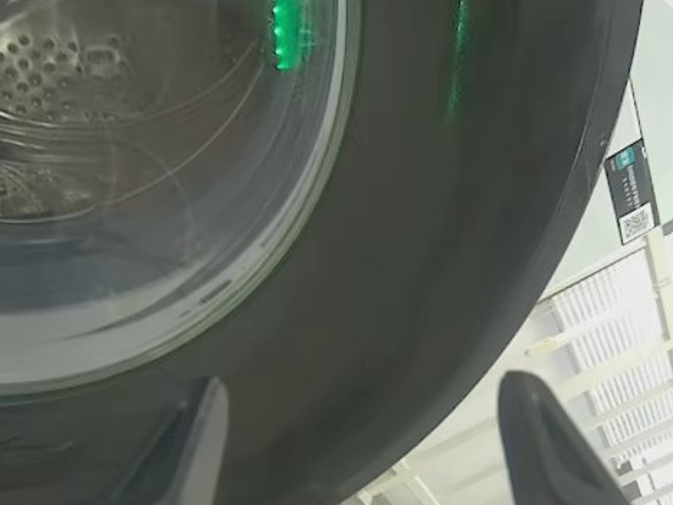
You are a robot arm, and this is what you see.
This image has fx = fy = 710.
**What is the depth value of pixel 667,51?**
~36.7 centimetres

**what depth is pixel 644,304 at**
~171.4 centimetres

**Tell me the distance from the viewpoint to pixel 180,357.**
~34.8 centimetres

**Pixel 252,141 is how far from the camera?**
~33.5 centimetres

